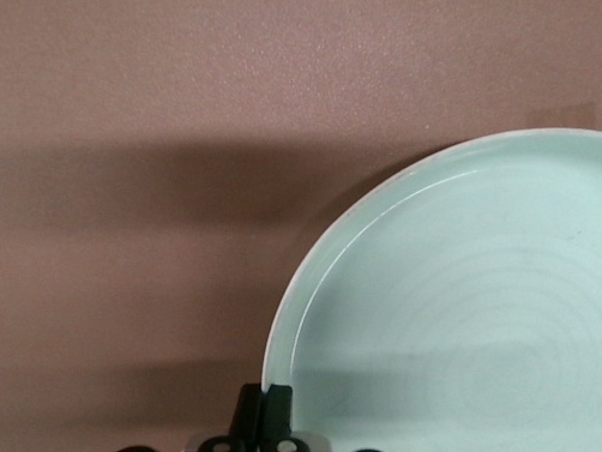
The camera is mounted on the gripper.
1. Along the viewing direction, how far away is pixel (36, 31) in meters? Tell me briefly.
0.147 m or so.
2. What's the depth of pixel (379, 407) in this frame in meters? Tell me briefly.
Somewhere near 0.173 m.
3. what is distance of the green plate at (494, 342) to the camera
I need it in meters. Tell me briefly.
0.173 m, roughly.
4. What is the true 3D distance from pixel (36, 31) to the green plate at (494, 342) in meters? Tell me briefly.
My estimate is 0.190 m.
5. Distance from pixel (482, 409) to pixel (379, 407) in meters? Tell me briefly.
Around 0.041 m.
